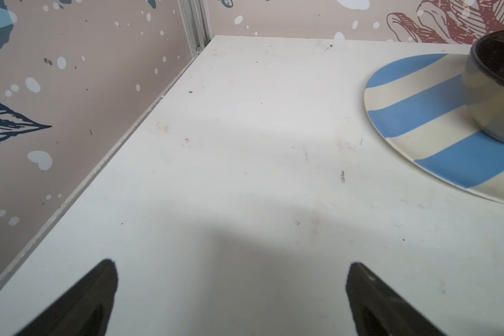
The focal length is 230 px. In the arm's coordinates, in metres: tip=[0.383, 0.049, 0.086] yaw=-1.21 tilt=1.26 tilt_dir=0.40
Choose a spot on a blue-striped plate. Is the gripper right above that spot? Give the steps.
Blue-striped plate: at (427, 123)
Spot straight below the gripper: (247, 315)
Gap right in the image ~ 0.181 m
Gap up in the image ~ 0.138 m
Image right, in the arm's axes = (cos(yaw), sin(yaw)) = (cos(-1.21), sin(-1.21)) = (0.353, -0.936)
Image up, in the arm's axes = (-sin(yaw), cos(yaw)) = (0.936, 0.353)
Move = gap right * image right + gap up * image up = 0.181 * (0.353, -0.936) + 0.138 * (0.936, 0.353) = (0.193, -0.121) m
Target = tip + move = (0.383, 0.049) + (0.193, -0.121) = (0.576, -0.072) m
Length of the move = sqrt(0.193**2 + (-0.121)**2) = 0.228 m
Lined up (within 0.02 m)? 0.228 >= 0.02, so no
